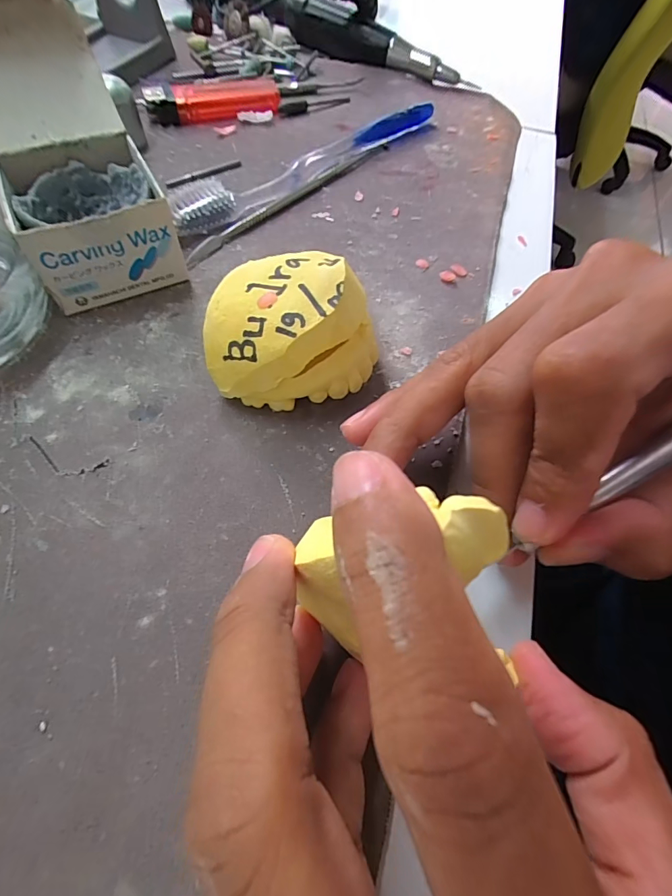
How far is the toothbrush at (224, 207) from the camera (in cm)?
22.9
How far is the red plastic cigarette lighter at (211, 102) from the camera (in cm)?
25.4
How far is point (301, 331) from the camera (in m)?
0.134
